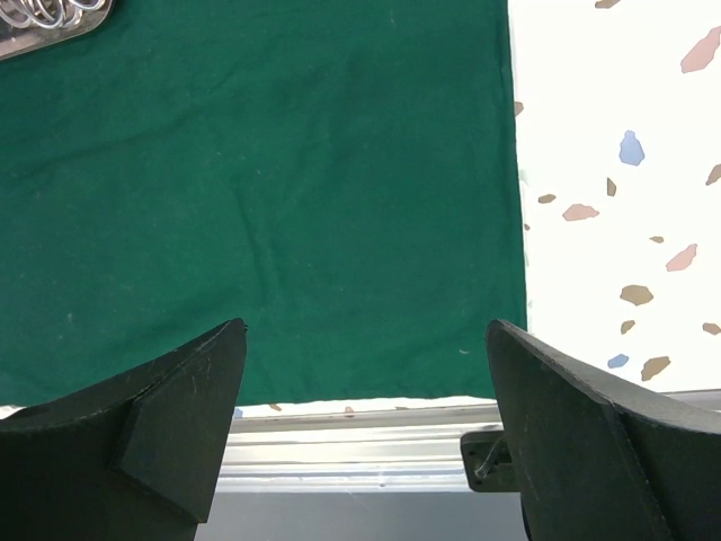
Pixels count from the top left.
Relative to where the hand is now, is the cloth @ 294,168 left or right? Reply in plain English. For alignment with the cloth @ 294,168, the direction of travel is left.
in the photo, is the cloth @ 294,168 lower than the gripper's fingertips No.
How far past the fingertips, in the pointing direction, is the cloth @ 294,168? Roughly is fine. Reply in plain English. The approach-axis offset between the TCP and the cloth @ 294,168 is 15 centimetres.
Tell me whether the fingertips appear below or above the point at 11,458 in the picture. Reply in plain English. The fingertips appear above the point at 11,458 in the picture.
